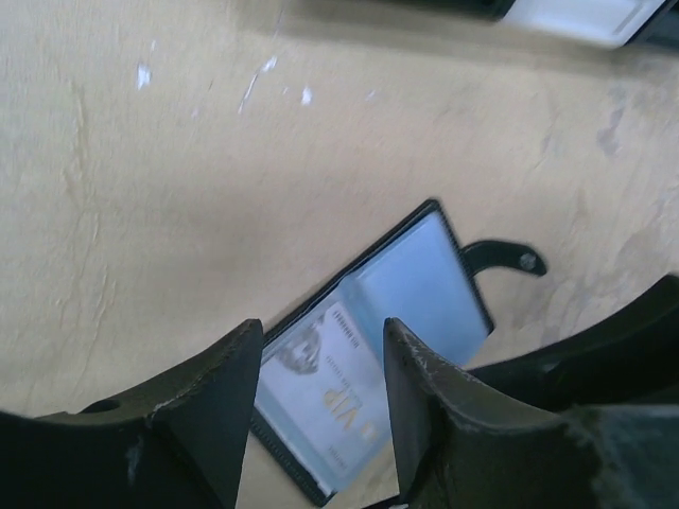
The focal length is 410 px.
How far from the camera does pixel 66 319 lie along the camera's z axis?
0.519ft

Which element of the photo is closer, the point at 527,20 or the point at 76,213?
the point at 76,213

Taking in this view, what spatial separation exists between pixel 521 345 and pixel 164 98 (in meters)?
0.279

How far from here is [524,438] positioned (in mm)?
43

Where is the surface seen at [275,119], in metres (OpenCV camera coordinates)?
(-0.032, -0.065, 0.191)

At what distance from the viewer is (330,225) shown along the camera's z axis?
21.2cm

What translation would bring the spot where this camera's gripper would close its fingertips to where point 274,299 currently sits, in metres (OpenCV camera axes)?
(-0.026, -0.005, 0.053)

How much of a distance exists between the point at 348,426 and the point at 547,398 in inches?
4.02

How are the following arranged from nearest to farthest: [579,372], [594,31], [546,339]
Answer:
[579,372], [594,31], [546,339]

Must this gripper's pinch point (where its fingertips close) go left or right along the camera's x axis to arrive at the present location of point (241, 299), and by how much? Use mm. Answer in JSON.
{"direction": "left", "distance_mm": 40}

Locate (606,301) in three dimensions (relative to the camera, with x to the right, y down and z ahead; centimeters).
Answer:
(23.0, 3.8, 35.9)

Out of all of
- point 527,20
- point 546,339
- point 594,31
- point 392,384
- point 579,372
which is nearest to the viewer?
point 392,384

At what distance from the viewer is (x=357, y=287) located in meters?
0.215

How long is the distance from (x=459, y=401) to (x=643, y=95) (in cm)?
40.0

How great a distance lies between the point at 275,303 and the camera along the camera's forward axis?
202 mm

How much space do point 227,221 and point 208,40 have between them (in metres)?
0.076

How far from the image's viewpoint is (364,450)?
23.1cm

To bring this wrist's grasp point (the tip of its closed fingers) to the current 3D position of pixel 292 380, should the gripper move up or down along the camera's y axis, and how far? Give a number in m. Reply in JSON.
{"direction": "down", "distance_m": 0.035}

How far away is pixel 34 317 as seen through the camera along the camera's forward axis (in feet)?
0.502

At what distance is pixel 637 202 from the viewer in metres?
0.366

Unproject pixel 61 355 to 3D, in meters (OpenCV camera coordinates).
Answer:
(-0.111, 0.038, 0.159)

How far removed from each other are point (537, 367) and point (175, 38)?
216mm

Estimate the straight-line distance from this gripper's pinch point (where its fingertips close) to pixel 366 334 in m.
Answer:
0.077

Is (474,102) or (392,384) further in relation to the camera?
(474,102)

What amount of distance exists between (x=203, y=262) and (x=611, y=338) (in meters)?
0.185

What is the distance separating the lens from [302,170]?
20.1 cm

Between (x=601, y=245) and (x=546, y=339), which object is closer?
(x=546, y=339)
